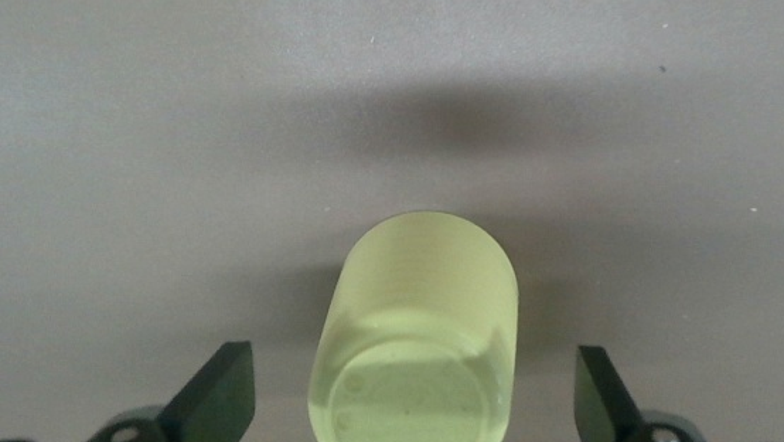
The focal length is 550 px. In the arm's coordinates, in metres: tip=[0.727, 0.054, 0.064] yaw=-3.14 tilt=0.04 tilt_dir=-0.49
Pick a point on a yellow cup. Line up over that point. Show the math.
Yellow cup: at (411, 390)
Spot straight below the gripper: (420, 358)
Gap right in the picture ~ -0.001 m
Gap up in the picture ~ 0.000 m
Picture right, in the arm's axes = (cos(yaw), sin(yaw)) = (cos(-3.14), sin(-3.14)) = (-1.000, -0.002)
Picture up, in the arm's axes = (-sin(yaw), cos(yaw)) = (0.002, -1.000)
Move = gap right * picture right + gap up * picture up = -0.001 * (-1.000, -0.002) + 0.000 * (0.002, -1.000) = (0.001, 0.000) m
Goal = tip + move = (0.727, 0.054) + (0.001, 0.000) = (0.728, 0.054) m
Length of the move = sqrt(0.001**2 + 0.000**2) = 0.001 m
Lined up already (within 0.02 m)? 0.001 < 0.02, so yes
